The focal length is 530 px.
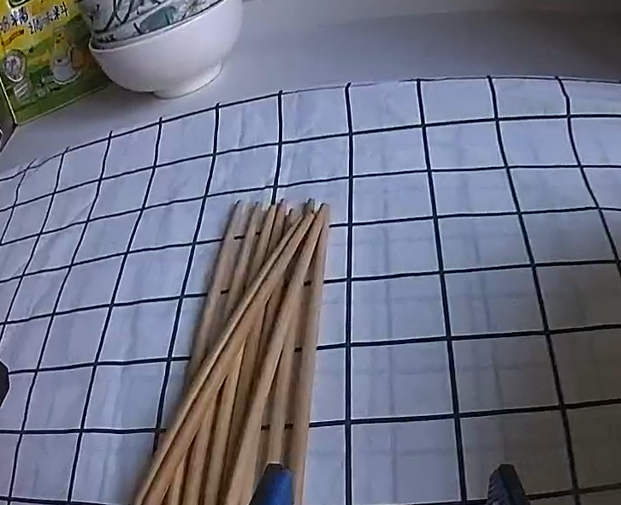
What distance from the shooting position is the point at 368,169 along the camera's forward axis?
0.322 meters

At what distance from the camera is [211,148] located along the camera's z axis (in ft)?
1.194

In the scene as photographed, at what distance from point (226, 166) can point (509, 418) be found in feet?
0.793

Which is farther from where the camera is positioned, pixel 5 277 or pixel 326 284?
pixel 5 277

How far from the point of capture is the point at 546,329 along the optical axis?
228mm

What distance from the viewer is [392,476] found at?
19.9 centimetres

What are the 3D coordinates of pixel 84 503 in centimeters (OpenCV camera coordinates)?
(-11.5, 11.5, 21.9)

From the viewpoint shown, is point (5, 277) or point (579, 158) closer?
point (579, 158)

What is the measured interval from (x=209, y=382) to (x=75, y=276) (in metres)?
0.148

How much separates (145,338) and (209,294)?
43mm

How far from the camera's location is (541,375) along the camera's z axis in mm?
213

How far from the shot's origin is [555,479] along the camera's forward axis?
18.1cm

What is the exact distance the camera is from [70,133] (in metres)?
0.470

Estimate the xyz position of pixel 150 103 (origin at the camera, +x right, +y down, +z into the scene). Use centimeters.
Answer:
(-14.8, -14.0, 45.8)

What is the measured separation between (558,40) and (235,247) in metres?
0.336

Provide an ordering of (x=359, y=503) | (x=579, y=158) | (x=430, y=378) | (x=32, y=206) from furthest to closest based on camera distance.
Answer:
(x=32, y=206)
(x=579, y=158)
(x=430, y=378)
(x=359, y=503)

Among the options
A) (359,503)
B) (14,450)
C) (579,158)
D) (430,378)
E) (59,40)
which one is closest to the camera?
(359,503)

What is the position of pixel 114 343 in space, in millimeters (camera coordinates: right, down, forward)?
(-111, 46, 279)

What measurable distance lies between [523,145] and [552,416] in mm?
181

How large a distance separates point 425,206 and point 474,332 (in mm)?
87

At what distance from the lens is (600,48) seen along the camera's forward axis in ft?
1.292

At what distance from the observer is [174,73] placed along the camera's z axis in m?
0.408

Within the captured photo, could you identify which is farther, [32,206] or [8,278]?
[32,206]
